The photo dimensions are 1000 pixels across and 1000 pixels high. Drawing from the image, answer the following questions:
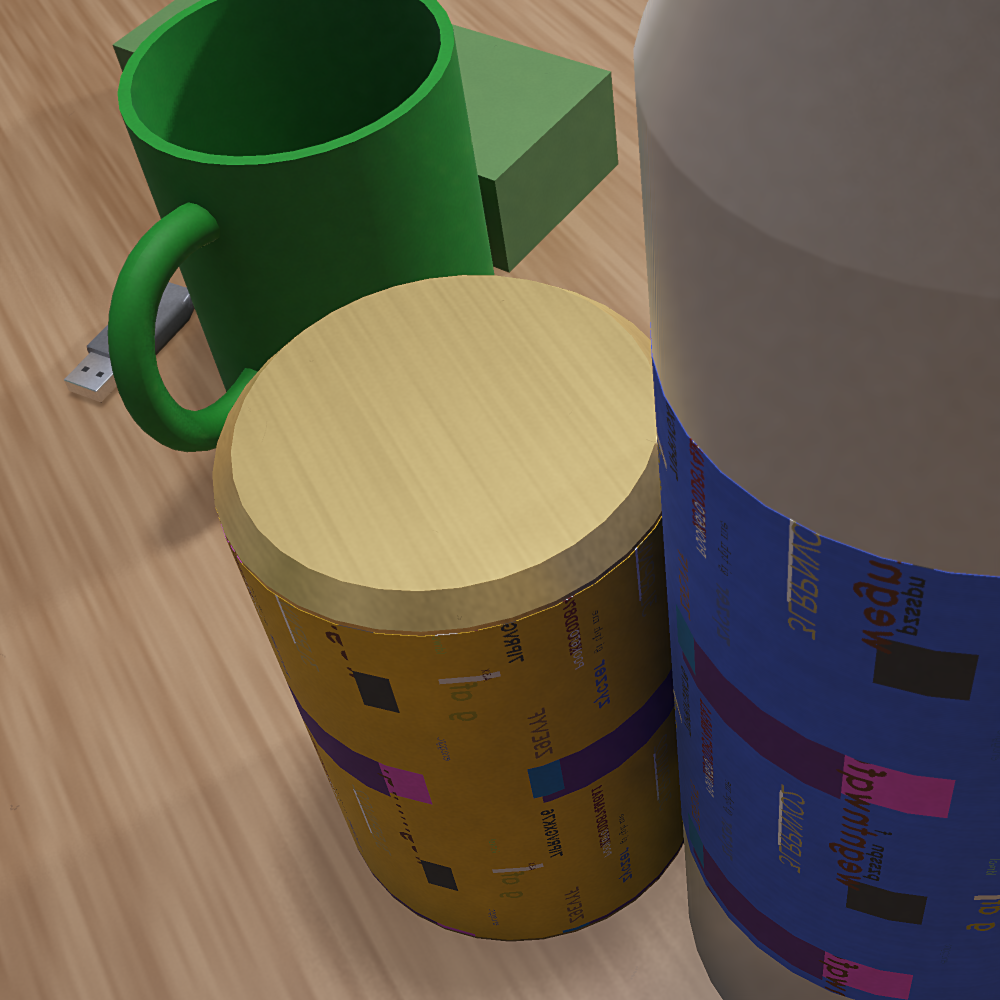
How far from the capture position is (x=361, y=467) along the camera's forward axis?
0.715 ft

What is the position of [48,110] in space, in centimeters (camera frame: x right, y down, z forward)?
(-15.4, -13.3, 49.7)

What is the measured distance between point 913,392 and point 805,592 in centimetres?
3.6

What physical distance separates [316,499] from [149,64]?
0.566 ft

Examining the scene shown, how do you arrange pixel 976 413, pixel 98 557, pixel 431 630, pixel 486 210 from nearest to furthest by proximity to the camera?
pixel 976 413 → pixel 431 630 → pixel 98 557 → pixel 486 210

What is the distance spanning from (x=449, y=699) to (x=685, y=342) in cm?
8.4

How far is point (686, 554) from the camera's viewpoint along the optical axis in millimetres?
179

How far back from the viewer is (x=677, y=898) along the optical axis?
28.4cm

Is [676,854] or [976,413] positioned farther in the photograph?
[676,854]

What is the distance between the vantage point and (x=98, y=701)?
1.091 feet

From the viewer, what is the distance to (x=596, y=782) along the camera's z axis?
0.794 ft

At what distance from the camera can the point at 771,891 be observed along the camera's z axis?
0.216m

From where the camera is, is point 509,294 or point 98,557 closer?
point 509,294

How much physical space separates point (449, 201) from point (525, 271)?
77mm

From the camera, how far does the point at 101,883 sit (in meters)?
0.302

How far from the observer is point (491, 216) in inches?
15.71

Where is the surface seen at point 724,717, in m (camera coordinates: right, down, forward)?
(0.030, 0.029, 0.193)
